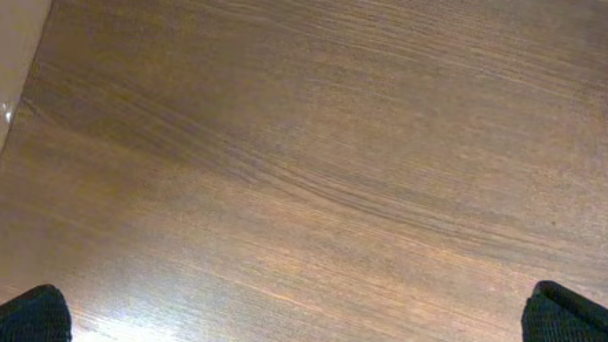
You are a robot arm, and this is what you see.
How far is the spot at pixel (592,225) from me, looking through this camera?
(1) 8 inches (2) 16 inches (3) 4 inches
2

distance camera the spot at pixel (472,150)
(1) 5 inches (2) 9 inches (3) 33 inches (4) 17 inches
4

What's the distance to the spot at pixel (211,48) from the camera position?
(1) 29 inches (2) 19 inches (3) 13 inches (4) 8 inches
2

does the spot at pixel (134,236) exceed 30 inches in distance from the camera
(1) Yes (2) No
2

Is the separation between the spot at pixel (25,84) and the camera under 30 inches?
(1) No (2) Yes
2

